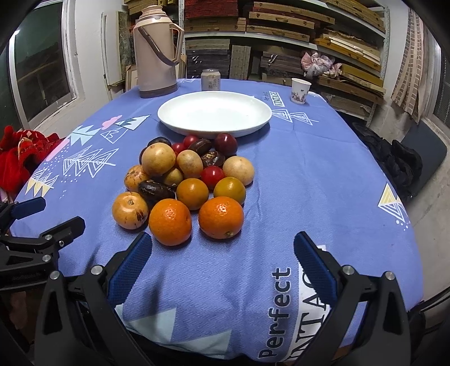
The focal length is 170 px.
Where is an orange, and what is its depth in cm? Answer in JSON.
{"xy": [221, 216], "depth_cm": 16.1}
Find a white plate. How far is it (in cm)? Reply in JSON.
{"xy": [205, 115], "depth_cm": 39.6}
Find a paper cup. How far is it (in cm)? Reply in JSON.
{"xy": [300, 87], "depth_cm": 47.4}
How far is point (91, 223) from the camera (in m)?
0.182
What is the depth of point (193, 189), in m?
0.192
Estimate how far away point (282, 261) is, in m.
0.160
